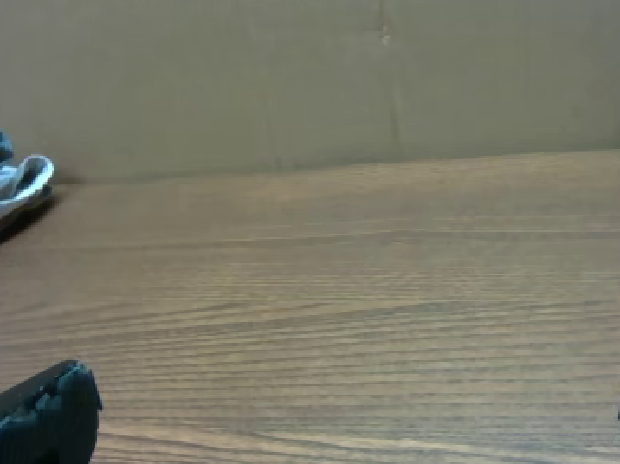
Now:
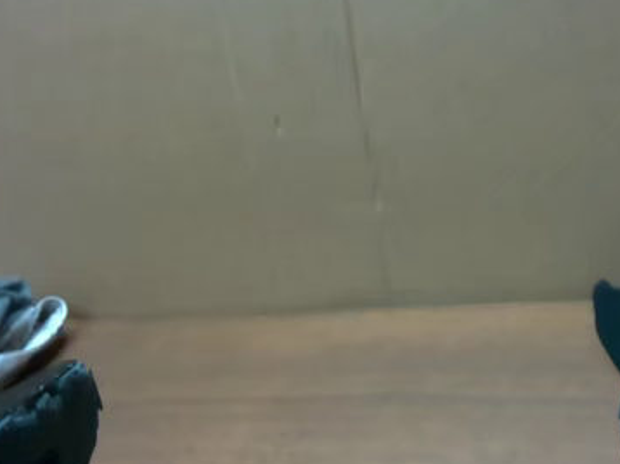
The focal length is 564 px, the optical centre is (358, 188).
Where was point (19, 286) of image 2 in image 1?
out of view
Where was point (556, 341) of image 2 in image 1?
[583, 184]
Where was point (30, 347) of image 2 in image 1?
[13, 199]
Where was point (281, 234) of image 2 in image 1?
[278, 80]
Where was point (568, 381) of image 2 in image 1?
[596, 218]
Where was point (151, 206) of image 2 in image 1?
[136, 52]
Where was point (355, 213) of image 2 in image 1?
[360, 53]
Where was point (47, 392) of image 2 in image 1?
on the gripper
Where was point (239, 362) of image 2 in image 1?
[234, 213]
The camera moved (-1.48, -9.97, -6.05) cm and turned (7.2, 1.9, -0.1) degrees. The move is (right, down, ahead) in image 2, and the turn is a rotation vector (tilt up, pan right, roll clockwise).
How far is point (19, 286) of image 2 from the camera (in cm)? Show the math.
Same point in image 1: out of view, so can't triangulate
Depth ≈ 68.2 cm
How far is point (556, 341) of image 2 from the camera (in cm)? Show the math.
Same point in image 1: (583, 184)
Lens distortion: small
Corrected for the turn = (583, 184) rotated by (-7.2, -1.9, 0.1) degrees = (563, 255)
Disparity in y = 255 − 341 = -86 px
Pixels from centre = 255 − 188 = 67 px
Depth = (focal length × move down − pixels from centre × move ahead) / disparity = (564 × (-9.97) − 67 × (-6.05)) / (-86) = (-5623.08 − (-405.35)) / (-86) = -5217.73 / (-86) = 60.7 cm
